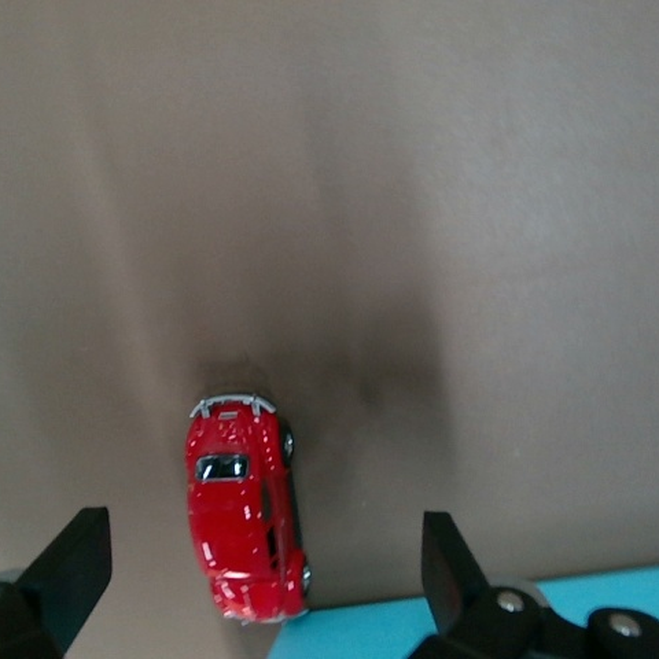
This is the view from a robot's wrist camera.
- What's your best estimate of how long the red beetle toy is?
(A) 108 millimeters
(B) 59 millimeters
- (A) 108 millimeters
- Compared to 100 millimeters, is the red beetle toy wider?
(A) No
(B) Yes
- (A) No
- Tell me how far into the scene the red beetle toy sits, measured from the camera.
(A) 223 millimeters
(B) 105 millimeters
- (A) 223 millimeters
